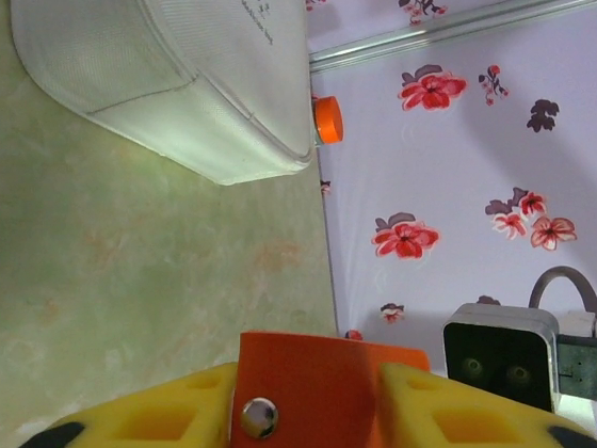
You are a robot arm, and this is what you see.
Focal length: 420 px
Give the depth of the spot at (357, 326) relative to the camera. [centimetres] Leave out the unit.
78.3
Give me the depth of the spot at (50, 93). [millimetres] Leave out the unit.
246
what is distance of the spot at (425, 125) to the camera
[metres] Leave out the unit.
0.762
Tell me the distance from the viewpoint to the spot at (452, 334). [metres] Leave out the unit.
0.178
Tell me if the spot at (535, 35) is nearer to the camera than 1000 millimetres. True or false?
true
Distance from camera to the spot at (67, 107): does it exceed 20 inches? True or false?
false
